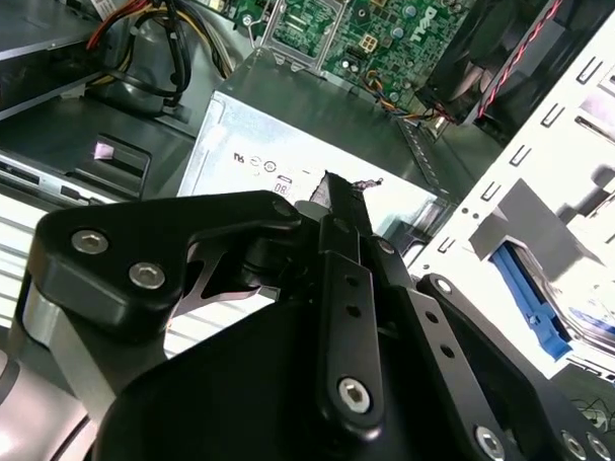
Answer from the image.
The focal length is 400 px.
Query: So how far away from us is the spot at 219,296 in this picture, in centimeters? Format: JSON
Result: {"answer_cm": 10.3}
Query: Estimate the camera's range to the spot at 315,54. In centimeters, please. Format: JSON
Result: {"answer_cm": 30.9}
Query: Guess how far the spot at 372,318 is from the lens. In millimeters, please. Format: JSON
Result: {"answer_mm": 83}
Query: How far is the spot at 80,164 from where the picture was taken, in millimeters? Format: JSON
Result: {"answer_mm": 220}
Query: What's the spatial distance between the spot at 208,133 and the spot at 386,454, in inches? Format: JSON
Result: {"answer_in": 7.1}
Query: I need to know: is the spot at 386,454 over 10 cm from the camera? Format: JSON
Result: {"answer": false}
